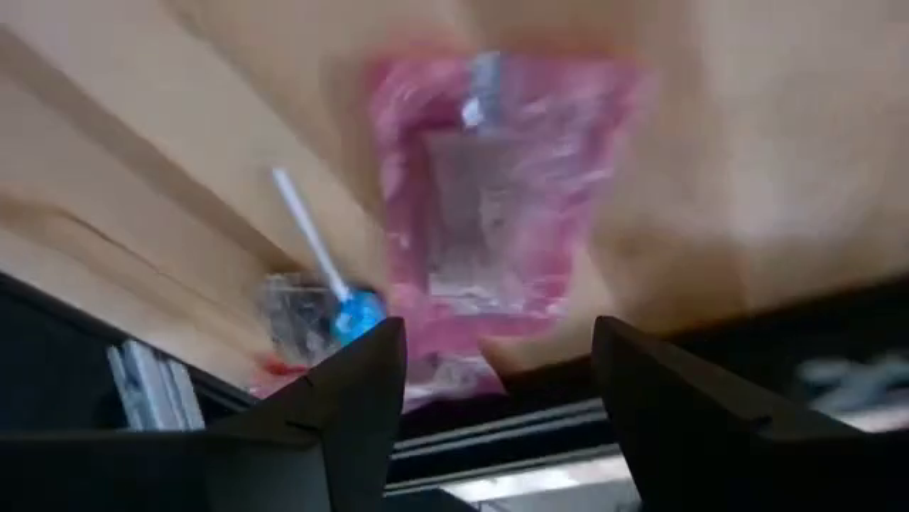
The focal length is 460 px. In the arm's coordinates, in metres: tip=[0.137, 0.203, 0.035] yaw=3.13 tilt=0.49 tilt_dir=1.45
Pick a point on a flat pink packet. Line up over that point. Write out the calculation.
Flat pink packet: at (489, 214)
Going straight down, the gripper lands at: (508, 205)
Error right in the picture: about -0.005 m
Error up in the picture: about -0.004 m
Picture right, in the arm's axes = (cos(yaw), sin(yaw)) = (cos(3.13), sin(3.13)) = (-1.000, 0.012)
Picture up, in the arm's axes = (-sin(yaw), cos(yaw)) = (-0.012, -1.000)
Move = error right * picture right + error up * picture up = -0.005 * (-1.000, 0.012) + (-0.004) * (-0.012, -1.000) = (0.005, 0.004) m
Target = tip + move = (0.137, 0.203) + (0.005, 0.004) = (0.142, 0.207) m
Distance to move = sqrt(0.005^2 + 0.004^2) = 0.006 m
Lined up before moving (within 0.02 m)? 0.006 < 0.02, so yes
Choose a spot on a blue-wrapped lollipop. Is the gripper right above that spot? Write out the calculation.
Blue-wrapped lollipop: at (355, 313)
Going straight down, the gripper lands at: (508, 205)
Error right in the picture: about -0.052 m
Error up in the picture: about -0.047 m
Picture right, in the arm's axes = (cos(yaw), sin(yaw)) = (cos(3.13), sin(3.13)) = (-1.000, 0.012)
Picture up, in the arm's axes = (-sin(yaw), cos(yaw)) = (-0.012, -1.000)
Move = error right * picture right + error up * picture up = -0.052 * (-1.000, 0.012) + (-0.047) * (-0.012, -1.000) = (0.053, 0.046) m
Target = tip + move = (0.137, 0.203) + (0.053, 0.046) = (0.190, 0.249) m
Distance to move = sqrt(0.053^2 + 0.046^2) = 0.070 m
Lined up (within 0.02 m)? 0.070 >= 0.02, so no
